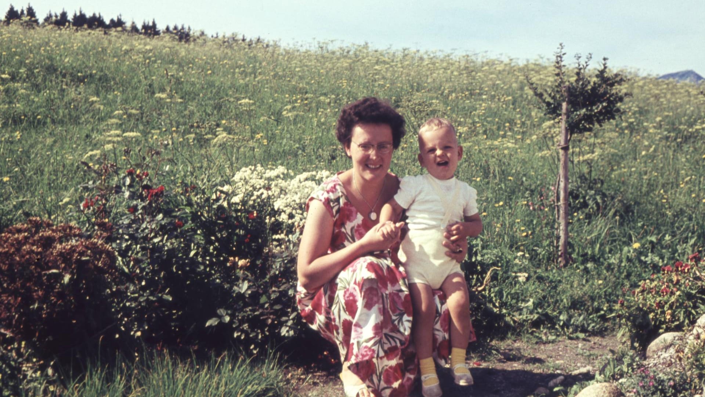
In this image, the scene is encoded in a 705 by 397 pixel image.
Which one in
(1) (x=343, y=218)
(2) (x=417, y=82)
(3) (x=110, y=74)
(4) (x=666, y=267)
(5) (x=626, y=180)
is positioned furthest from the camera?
(2) (x=417, y=82)

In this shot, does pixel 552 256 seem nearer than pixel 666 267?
No

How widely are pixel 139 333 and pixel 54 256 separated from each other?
0.64 metres

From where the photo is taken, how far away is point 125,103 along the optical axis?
28.0 feet

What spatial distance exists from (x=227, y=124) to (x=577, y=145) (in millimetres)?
5057

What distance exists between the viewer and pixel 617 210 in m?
6.15

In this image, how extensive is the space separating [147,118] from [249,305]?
5.46 meters

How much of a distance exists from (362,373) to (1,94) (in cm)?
745

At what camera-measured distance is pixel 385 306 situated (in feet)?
8.79

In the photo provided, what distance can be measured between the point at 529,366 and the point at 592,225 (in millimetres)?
2687

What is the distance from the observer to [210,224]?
3439mm

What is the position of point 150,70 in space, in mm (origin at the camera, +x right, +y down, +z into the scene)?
(-3675, -2331, 10383)

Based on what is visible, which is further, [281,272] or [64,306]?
[281,272]

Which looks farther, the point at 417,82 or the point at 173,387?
the point at 417,82

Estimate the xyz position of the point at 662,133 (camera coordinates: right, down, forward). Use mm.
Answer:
(5153, -1076, 9461)

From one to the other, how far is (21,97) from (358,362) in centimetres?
732

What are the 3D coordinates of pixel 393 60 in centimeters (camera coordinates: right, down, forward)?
(105, -359, 1479)

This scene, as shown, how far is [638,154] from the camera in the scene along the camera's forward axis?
27.3ft

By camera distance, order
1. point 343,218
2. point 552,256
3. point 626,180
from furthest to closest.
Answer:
1. point 626,180
2. point 552,256
3. point 343,218

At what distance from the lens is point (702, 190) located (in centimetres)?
685

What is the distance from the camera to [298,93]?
993 centimetres

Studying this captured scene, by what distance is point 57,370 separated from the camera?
2561mm

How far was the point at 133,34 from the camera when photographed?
619 inches
